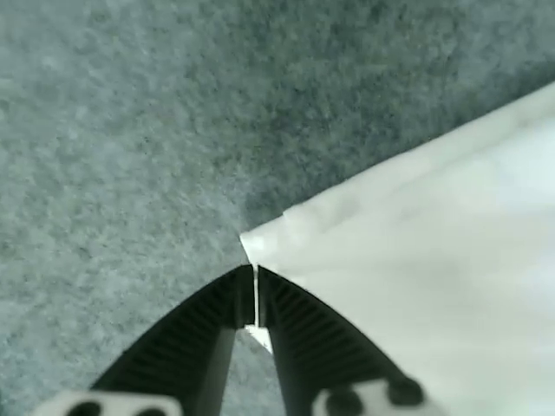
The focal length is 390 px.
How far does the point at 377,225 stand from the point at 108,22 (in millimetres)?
128

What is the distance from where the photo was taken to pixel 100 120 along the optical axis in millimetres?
153

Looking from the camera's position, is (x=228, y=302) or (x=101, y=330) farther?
(x=101, y=330)

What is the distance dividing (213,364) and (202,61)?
0.11m

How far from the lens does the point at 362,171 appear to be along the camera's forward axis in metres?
0.16

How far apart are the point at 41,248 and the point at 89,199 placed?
33mm

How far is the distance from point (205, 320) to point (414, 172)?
0.325 ft

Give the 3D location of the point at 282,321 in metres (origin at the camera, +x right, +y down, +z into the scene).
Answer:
(0.002, 0.030, 0.105)

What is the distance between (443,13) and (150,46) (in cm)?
10.6

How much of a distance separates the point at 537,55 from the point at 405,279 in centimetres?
9.6

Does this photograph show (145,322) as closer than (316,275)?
No

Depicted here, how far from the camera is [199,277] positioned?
0.17 meters

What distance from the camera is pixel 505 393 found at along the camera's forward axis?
176 mm

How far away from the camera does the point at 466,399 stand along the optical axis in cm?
17.2

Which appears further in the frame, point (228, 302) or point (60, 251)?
point (60, 251)

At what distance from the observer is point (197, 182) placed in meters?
0.16

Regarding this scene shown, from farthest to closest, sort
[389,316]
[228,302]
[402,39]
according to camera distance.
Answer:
1. [389,316]
2. [402,39]
3. [228,302]

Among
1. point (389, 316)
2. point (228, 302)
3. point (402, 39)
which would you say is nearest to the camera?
point (228, 302)

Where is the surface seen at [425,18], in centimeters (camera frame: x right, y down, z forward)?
(5.3, -6.8, 13.9)

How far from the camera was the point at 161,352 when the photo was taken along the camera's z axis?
0.295 feet

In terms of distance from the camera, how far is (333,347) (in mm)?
92

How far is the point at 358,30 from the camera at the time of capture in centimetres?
14.1

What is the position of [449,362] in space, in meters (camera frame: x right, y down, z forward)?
(0.074, 0.065, 0.167)
